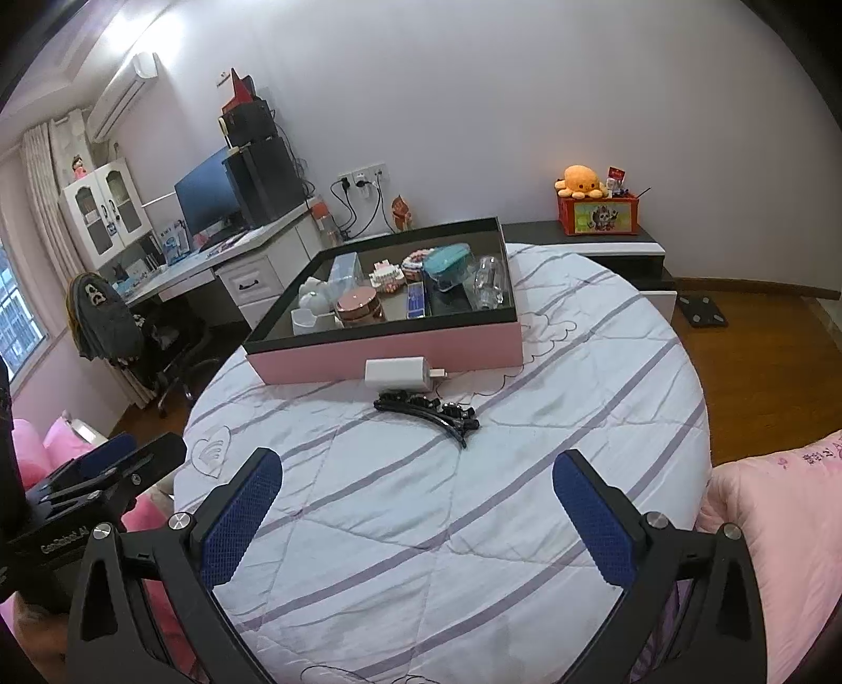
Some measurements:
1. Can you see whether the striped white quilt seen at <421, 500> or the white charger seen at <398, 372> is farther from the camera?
It's the white charger.
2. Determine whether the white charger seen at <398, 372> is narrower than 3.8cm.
Yep.
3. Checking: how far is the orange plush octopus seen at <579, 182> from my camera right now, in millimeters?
Around 980mm.
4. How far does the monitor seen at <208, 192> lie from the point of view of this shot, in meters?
Depth: 1.303m.
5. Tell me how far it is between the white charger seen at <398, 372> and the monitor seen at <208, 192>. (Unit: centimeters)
Around 176.0cm.
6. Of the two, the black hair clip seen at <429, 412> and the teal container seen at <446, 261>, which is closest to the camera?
That's the black hair clip.
